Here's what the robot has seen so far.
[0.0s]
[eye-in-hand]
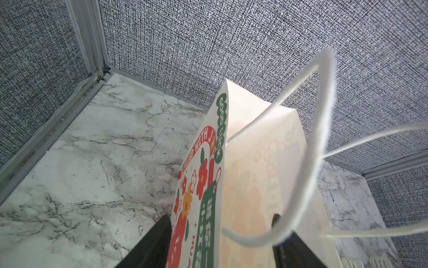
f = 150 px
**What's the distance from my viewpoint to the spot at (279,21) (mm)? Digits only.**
335

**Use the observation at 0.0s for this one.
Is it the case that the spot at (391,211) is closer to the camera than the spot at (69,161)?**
no

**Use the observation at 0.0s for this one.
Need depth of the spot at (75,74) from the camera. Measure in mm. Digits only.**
382

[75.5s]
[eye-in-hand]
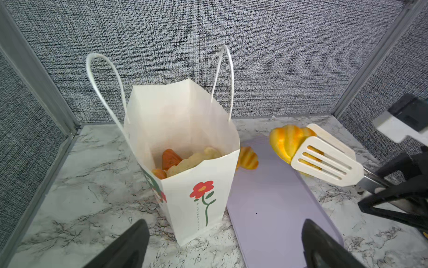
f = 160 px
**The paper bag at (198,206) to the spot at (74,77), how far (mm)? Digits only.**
552

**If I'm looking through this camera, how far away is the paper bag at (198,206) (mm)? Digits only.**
256

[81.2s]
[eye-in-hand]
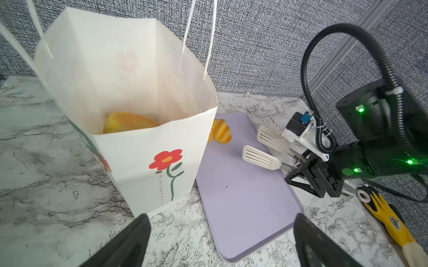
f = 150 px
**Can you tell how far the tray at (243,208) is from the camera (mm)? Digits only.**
369

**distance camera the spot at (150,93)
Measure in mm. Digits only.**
329

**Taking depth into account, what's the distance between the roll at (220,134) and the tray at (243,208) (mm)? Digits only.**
197

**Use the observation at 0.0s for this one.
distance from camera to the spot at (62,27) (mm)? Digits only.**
312

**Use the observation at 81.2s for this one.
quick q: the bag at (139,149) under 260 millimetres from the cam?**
yes

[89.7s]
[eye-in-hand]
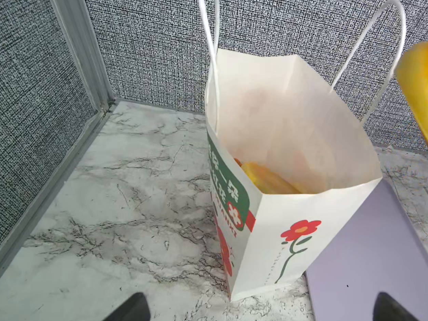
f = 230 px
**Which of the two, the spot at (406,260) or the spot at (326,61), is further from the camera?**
spot at (326,61)

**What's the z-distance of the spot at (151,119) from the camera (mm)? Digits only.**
596

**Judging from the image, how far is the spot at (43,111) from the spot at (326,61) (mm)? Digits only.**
600

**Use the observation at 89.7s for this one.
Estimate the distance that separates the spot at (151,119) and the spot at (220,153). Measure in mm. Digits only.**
441

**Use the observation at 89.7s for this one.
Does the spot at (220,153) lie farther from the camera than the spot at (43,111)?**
no

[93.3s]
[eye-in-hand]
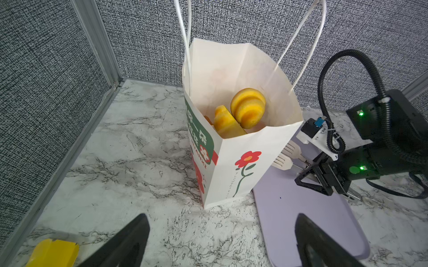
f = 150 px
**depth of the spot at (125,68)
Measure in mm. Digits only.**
563

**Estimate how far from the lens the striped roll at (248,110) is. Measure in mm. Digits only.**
243

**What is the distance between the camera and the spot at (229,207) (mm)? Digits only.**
360

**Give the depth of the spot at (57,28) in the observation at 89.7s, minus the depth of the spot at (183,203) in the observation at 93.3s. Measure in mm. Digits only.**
175

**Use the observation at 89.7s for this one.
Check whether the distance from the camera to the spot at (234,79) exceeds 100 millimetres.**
yes

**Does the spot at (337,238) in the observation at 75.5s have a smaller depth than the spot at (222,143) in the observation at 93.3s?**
no

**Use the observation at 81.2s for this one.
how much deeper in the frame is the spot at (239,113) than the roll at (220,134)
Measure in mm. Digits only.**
126

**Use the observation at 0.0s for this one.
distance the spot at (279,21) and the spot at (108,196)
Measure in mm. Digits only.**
494

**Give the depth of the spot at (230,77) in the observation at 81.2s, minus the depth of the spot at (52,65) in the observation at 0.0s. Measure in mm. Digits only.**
322

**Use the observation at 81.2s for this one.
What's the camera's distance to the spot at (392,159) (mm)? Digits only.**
208

